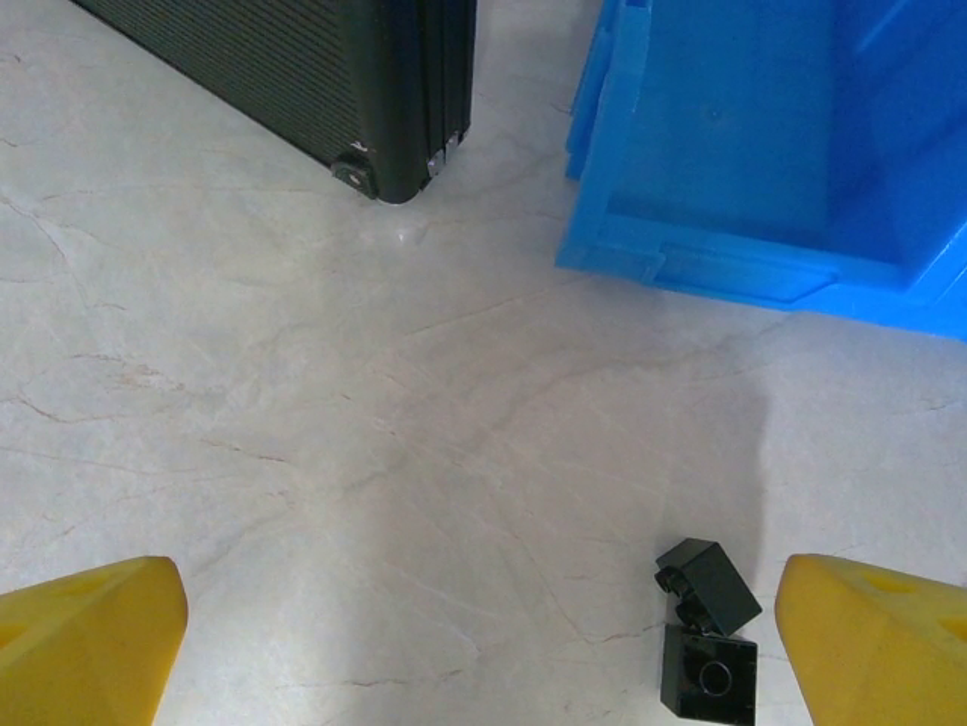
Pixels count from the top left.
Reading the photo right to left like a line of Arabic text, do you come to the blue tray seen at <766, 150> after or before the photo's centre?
before

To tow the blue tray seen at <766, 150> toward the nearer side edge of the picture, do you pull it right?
yes

